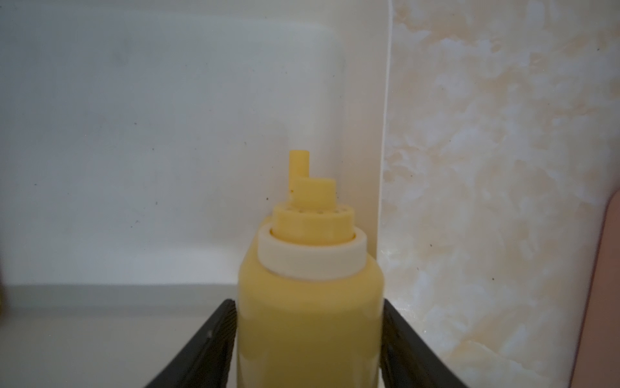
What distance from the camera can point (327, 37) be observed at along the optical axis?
12.6 centimetres

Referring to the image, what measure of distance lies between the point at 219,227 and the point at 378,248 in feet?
0.329

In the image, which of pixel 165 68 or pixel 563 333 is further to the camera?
pixel 563 333

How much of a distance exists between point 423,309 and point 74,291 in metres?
0.217

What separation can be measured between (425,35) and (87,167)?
209 mm

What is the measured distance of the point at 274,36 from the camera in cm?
12.4

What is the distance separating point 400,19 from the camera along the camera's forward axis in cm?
13.0

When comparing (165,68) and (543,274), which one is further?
(543,274)

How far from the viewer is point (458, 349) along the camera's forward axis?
0.151m

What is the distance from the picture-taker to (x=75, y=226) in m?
0.124

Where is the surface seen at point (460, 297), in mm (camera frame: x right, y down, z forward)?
(104, 69, 147)

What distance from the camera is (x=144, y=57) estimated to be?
4.70 inches

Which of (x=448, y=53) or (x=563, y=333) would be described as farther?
(x=563, y=333)

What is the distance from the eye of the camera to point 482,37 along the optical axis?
0.134 metres

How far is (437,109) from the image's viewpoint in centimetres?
13.6

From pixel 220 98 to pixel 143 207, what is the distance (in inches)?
2.89

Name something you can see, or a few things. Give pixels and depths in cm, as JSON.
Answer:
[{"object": "cream-white shallow plastic tray", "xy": [133, 134], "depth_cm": 12.2}]

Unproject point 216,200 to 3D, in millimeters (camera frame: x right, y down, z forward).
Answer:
(-54, 6, 128)
